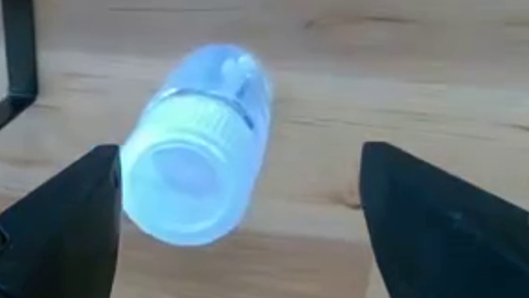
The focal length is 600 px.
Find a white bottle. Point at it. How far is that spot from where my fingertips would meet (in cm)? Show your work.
Where the fingertips would meet: pixel (252, 167), depth ≈ 10.9 cm
White bottle: pixel (197, 146), depth ≈ 13.1 cm
Forward = object depth - fingertip depth = 13.1 - 10.9 = 2.2 cm
Right of the fingertips ≈ -1.0 cm
Down from the fingertips ≈ -0.1 cm
Straight-line distance = √(forward² + right² + down²) = √(2.2² + (-1.0)² + (-0.1)²) = 2.4 cm
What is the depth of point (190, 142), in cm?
13.1
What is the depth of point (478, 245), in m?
0.07
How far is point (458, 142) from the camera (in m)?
0.18
